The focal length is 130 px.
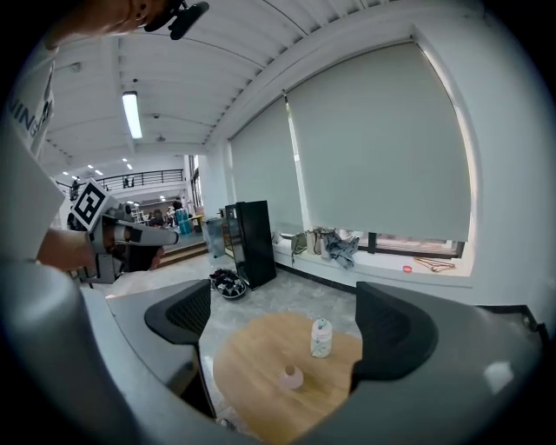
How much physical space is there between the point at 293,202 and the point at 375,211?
105.4 cm

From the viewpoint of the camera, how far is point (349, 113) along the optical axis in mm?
1007

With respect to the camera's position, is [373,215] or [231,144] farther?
[231,144]

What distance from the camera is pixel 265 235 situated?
5.262ft

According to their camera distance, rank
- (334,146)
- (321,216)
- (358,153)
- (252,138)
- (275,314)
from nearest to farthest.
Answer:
(275,314), (358,153), (334,146), (321,216), (252,138)

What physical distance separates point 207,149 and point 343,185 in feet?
12.633

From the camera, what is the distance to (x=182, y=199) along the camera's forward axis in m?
6.964

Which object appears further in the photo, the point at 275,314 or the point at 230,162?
the point at 230,162

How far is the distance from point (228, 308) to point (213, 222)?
6.144ft

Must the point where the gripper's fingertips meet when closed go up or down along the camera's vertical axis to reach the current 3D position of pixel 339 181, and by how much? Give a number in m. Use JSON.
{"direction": "up", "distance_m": 0.467}

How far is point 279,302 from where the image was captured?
4.114 feet

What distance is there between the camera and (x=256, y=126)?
2.020m

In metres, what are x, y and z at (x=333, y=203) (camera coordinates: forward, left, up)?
(1.405, -0.627, 0.181)

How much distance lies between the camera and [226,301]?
4.358ft

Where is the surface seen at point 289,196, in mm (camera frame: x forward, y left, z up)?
(1860, -174, 331)

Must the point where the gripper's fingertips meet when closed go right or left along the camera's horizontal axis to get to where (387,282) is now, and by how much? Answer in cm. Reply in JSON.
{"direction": "right", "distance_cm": 99.1}

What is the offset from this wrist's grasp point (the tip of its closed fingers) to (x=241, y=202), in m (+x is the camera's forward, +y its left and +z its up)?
(1.271, 0.380, 0.235)

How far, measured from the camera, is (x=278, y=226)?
2.145 metres

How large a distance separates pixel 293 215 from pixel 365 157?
1172 millimetres

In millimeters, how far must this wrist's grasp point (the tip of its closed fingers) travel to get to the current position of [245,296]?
1591

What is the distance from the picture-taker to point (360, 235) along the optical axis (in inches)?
52.91

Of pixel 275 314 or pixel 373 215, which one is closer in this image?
pixel 275 314

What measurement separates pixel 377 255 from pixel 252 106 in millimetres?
2757

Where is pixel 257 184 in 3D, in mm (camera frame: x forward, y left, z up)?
(2319, 367, 641)

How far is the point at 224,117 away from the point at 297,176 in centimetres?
211.1

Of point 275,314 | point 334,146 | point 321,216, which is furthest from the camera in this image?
point 321,216

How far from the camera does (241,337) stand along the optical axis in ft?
1.577
